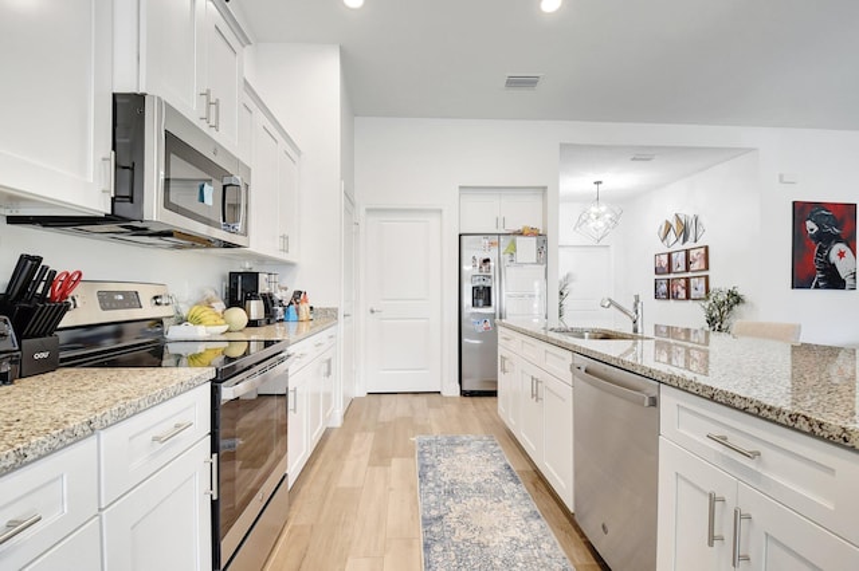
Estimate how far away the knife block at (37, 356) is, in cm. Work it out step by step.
Edge pixels: (39, 337), (39, 374)
Real span across the view ≈ 9.4 cm
Apparent span = 374 - 337 = 37 px
Focal length ≈ 400 px
Depth = focal length · real span / apparent span = 400 · 9.4 / 37 = 101.6 cm
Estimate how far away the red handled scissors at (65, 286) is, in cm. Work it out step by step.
Edge pixels: (74, 270), (54, 302)
Real span across the view ≈ 11.3 cm
Apparent span = √((74 - 54)² + (302 - 270)²) = 38 px
Depth = focal length · real span / apparent span = 400 · 11.3 / 38 = 118.9 cm
